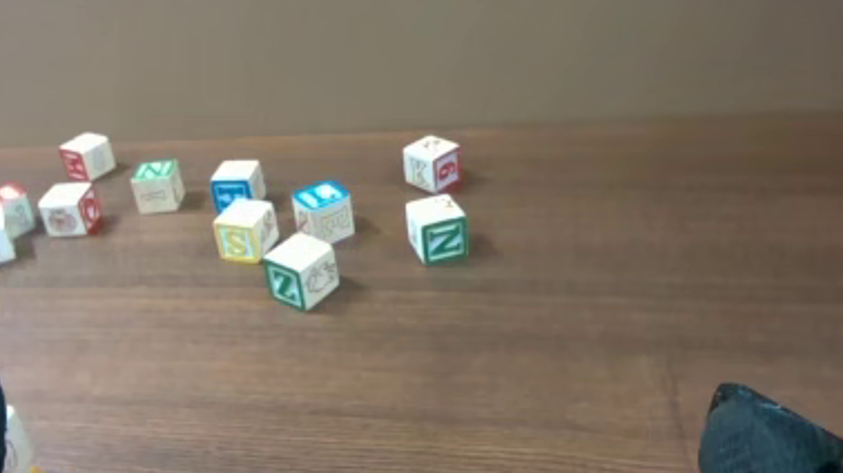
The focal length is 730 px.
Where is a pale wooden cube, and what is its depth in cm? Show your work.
Position in the image: (244, 228)
Opposite edges: (246, 199), (246, 262)
Apparent size = 262 − 199 = 63 px
Real size ≈ 4.1 cm
Distance from the camera = focal length × real size / apparent size = 730 × 4.1 / 63 = 47.5 cm
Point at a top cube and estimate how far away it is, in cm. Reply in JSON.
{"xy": [85, 155], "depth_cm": 60.8}
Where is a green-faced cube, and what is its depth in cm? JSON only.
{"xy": [154, 177], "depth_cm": 54.2}
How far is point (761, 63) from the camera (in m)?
0.575
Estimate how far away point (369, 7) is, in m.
0.606
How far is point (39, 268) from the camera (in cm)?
49.5
